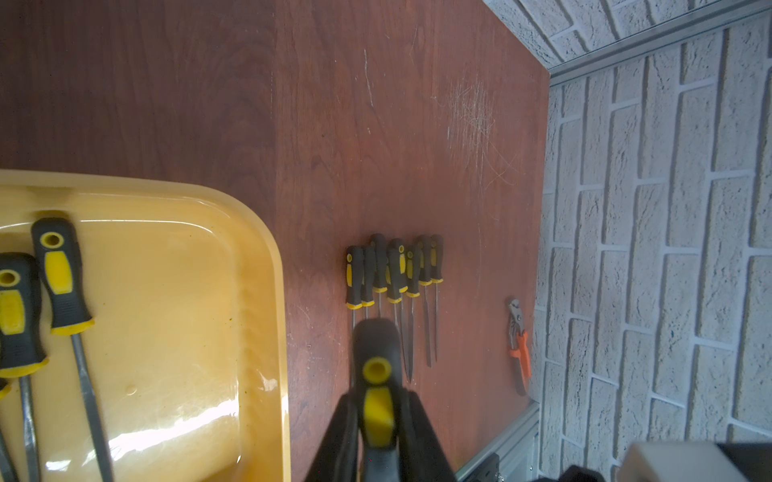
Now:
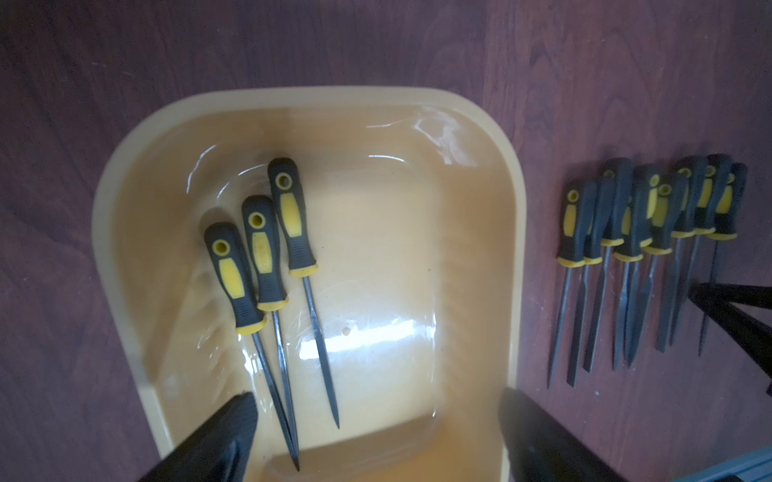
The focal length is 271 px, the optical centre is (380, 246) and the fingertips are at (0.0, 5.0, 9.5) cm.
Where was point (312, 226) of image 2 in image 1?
[90, 282]
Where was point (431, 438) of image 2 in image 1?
out of view
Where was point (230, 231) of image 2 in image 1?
out of view
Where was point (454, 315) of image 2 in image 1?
[253, 358]
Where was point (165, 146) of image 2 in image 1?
out of view
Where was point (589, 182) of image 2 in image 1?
[357, 249]
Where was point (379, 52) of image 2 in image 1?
[179, 141]
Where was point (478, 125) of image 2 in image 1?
[245, 218]
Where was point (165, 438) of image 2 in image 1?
out of view
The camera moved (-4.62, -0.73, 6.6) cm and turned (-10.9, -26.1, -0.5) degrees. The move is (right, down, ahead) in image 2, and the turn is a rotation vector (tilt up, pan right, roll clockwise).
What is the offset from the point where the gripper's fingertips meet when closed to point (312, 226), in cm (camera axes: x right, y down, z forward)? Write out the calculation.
Match in image 1: (90, 282)
Lens distortion: small
Corrected for the turn = (90, 282) rotated by (10.9, 26.1, 0.5) degrees = (278, 225)
Shift in x = 278 − 312 = -34 px
Pixels from centre = 278 − 380 = -102 px
Depth = (focal length × move right − pixels from centre × move ahead) ÷ shift = (271 × (-4.62) − (-102) × 6.6) ÷ (-34) = (-1252.02 − (-673.2)) ÷ (-34) = -578.82 ÷ (-34) = 17.0 cm
Right of the camera = (x − centre x) × depth ÷ focal length = (312 − 380) × 17.0 ÷ 271 = -4.3 cm
Down from the camera = (y − centre y) × depth ÷ focal length = (226 − 246) × 17.0 ÷ 271 = -1.3 cm
Offset = (right, down, depth) − fingertips = (-4.3, -1.3, 17.0) − (0.0, 5.0, 9.5) = (-4.3, -6.3, 7.5) cm
Between the fingers? no
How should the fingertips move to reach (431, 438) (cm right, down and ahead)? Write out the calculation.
Match in image 1: out of view, so can't triangulate
Estimated depth ≈ 20.8 cm
Right of the camera ≈ 3.9 cm
Down from the camera ≈ 13.8 cm
Offset = (right, down, depth) − fingertips = (3.9, 13.8, 20.8) − (0.0, 5.0, 9.5) = (3.9, 8.8, 11.3) cm
Between the fingers? no
